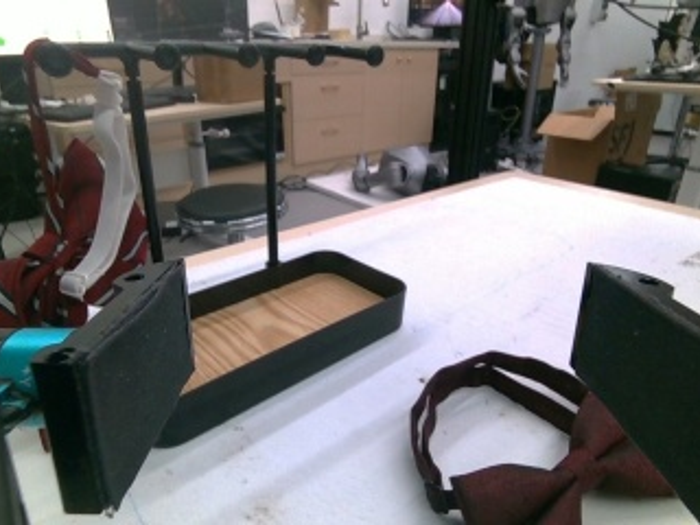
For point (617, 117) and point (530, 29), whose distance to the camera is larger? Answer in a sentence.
Point (530, 29) sits farther back.
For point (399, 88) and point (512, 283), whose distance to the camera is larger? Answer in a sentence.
Point (399, 88) sits farther back.
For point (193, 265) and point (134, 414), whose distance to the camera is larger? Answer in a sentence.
Point (193, 265) sits farther back.
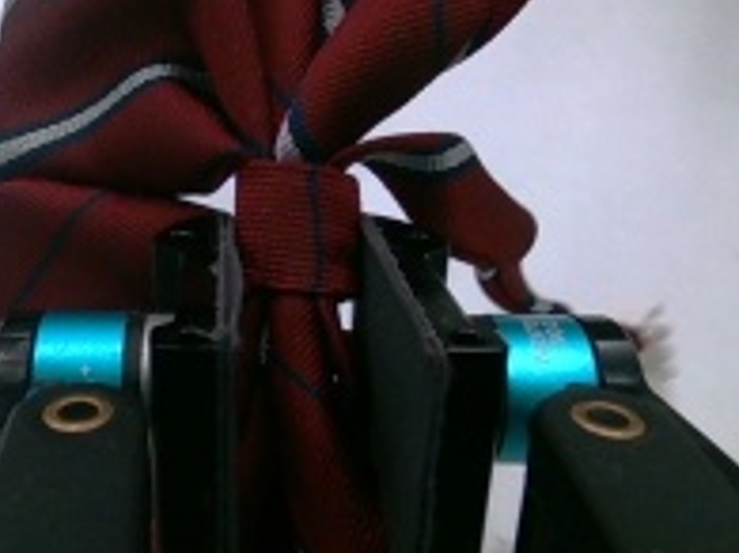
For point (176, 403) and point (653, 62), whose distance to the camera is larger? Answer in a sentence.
Point (653, 62) sits farther back.
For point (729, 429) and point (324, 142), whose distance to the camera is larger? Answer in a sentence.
Point (729, 429) sits farther back.
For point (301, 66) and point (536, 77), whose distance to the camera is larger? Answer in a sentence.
Point (536, 77) sits farther back.
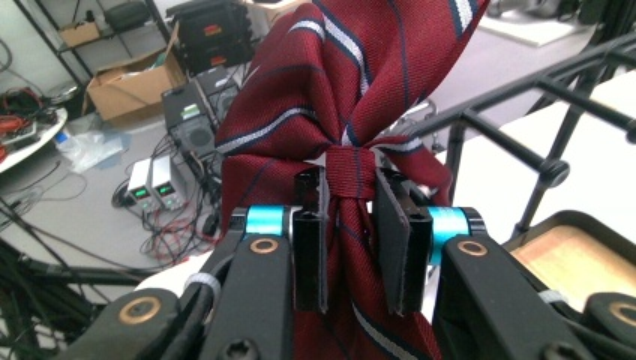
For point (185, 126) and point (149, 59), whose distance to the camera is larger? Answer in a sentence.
Point (149, 59) sits farther back.
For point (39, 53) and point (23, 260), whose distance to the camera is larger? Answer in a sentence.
Point (39, 53) sits farther back.
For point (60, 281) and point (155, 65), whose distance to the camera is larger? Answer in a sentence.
Point (155, 65) sits farther back.
